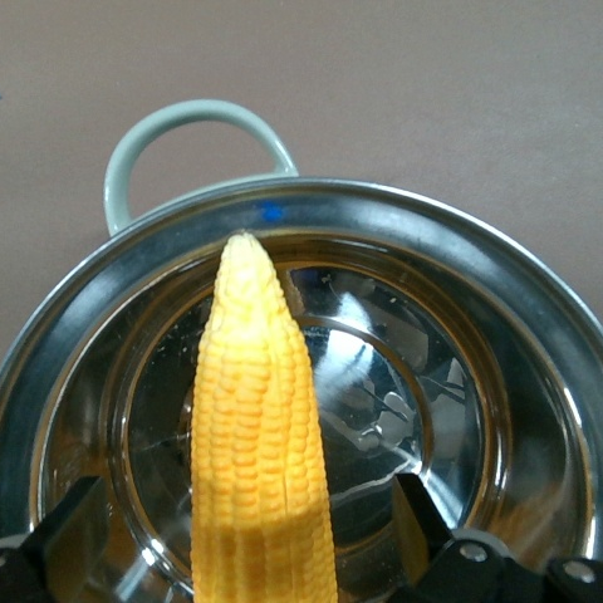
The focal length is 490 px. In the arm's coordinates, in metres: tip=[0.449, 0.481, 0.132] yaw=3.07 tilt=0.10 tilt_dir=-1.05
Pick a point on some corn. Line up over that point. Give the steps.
Corn: pixel (263, 547)
Going straight down, the gripper lands at: (252, 480)
Offset right in the picture ≈ 0.004 m
Offset up in the picture ≈ -0.016 m
Picture right, in the arm's axes = (cos(yaw), sin(yaw)) = (cos(3.07), sin(3.07)) = (-0.997, 0.072)
Picture up, in the arm's axes = (-sin(yaw), cos(yaw)) = (-0.072, -0.997)
Move = offset right * picture right + offset up * picture up = 0.004 * (-0.997, 0.072) + (-0.016) * (-0.072, -0.997) = (-0.003, 0.016) m
Target = tip + move = (0.449, 0.481) + (-0.003, 0.016) = (0.446, 0.497) m
Length of the move = sqrt((-0.003)^2 + 0.016^2) = 0.016 m
Lined up before the move (within 0.02 m)? 0.016 < 0.02, so yes
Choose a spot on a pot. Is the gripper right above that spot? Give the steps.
Pot: pixel (470, 376)
Going straight down, the gripper lands at: (252, 480)
Offset right in the picture ≈ 0.108 m
Offset up in the picture ≈ 0.015 m
Picture right, in the arm's axes = (cos(yaw), sin(yaw)) = (cos(3.07), sin(3.07)) = (-0.997, 0.072)
Picture up, in the arm's axes = (-sin(yaw), cos(yaw)) = (-0.072, -0.997)
Move = offset right * picture right + offset up * picture up = 0.108 * (-0.997, 0.072) + 0.015 * (-0.072, -0.997) = (-0.109, -0.007) m
Target = tip + move = (0.449, 0.481) + (-0.109, -0.007) = (0.340, 0.474) m
Length of the move = sqrt((-0.109)^2 + (-0.007)^2) = 0.109 m
Lined up (within 0.02 m)? 0.109 >= 0.02, so no
